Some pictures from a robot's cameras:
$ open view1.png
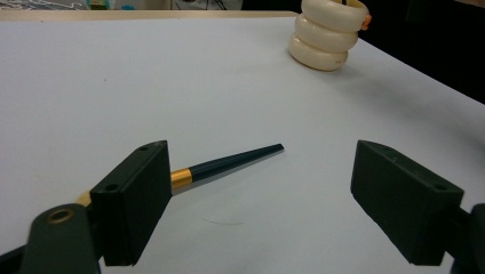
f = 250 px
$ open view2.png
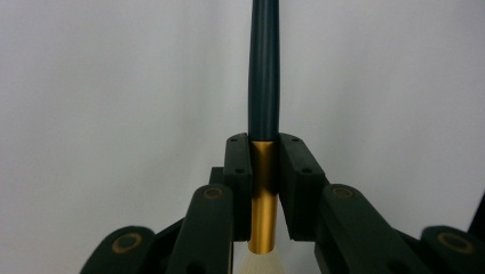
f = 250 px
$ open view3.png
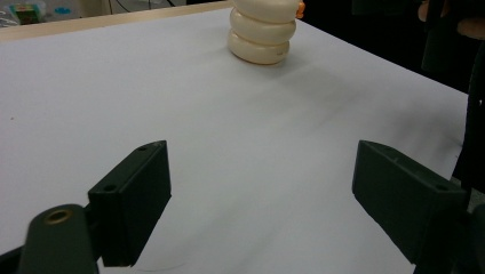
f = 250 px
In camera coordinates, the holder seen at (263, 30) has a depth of 13.7in.
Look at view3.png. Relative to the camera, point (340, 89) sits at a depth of 15.1in.
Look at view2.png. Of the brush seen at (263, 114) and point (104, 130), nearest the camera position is the brush seen at (263, 114).
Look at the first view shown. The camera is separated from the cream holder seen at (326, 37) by 14.4in.
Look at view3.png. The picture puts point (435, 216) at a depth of 2.7in.
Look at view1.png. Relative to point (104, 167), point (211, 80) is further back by 4.8in.
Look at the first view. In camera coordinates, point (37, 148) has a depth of 7.7in.
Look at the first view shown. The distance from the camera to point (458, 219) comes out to 2.6in.
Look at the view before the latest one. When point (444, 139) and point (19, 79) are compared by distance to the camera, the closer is point (19, 79).
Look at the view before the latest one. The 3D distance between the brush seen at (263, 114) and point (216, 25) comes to 3.3in.
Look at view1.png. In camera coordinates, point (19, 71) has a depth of 10.0in.
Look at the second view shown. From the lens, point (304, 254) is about 5.9in away.
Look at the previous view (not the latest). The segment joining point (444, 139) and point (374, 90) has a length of 2.2in.
